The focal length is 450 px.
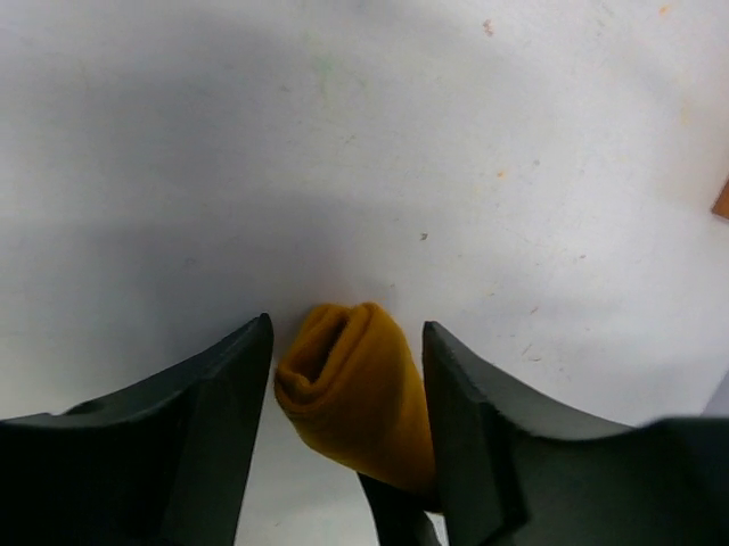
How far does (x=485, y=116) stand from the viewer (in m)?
0.17

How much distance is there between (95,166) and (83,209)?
11 mm

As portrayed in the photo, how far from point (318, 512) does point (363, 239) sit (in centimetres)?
14.2

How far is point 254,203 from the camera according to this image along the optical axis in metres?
0.13

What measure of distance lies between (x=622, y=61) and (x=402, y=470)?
7.70 inches

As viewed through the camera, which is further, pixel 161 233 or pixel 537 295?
pixel 537 295

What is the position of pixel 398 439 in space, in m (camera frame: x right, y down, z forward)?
(0.011, 0.053, 0.144)

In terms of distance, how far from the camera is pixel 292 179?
0.14 m

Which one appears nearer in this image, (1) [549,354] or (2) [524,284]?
(2) [524,284]

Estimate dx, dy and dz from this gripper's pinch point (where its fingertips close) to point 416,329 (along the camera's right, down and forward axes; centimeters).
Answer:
(2.9, 0.6, 4.8)

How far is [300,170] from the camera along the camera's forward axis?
0.14 meters

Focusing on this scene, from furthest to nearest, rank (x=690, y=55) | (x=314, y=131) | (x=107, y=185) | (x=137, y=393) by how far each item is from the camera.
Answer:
(x=690, y=55), (x=314, y=131), (x=107, y=185), (x=137, y=393)

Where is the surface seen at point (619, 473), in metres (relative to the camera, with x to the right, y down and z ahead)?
(0.024, 0.018, 0.040)

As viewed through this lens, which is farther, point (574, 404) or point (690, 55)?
point (574, 404)

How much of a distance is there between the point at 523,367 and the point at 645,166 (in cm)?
13.2

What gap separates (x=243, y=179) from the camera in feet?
0.42

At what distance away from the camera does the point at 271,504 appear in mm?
195

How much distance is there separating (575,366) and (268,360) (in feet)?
0.80

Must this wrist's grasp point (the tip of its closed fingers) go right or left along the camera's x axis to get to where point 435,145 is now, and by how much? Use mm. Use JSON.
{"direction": "right", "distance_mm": 32}

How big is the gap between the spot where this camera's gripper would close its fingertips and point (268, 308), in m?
0.03

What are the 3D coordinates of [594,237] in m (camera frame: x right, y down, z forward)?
(0.129, -0.022, 0.246)

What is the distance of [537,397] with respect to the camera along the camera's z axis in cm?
8.5

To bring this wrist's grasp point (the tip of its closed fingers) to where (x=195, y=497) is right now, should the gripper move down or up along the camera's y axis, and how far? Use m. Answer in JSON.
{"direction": "down", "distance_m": 0.025}

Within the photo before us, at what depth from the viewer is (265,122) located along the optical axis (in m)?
0.12

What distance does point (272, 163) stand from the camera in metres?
0.13

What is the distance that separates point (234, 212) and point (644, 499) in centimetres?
11.7

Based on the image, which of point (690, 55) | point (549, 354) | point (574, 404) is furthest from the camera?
point (574, 404)
